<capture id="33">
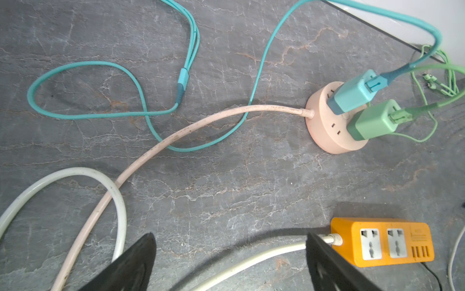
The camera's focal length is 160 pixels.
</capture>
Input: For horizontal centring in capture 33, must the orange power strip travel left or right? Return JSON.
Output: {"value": "left"}
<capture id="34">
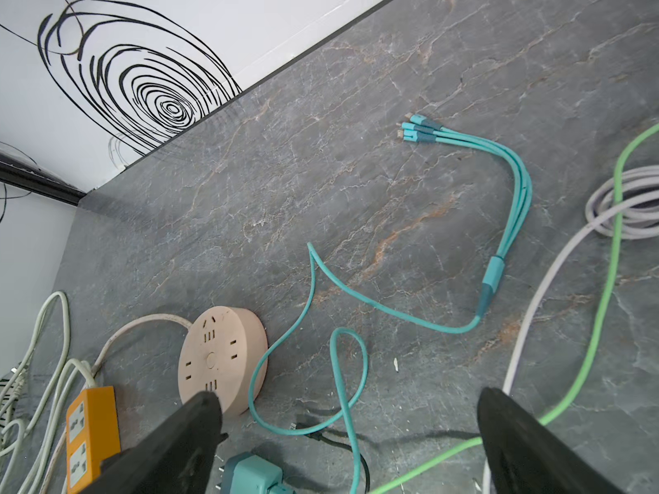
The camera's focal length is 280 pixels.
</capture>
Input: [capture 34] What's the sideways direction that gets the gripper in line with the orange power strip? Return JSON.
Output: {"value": "left"}
